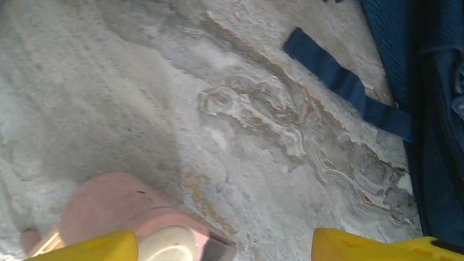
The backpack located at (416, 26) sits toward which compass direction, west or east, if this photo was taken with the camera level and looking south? west
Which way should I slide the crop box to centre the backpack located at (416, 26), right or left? right
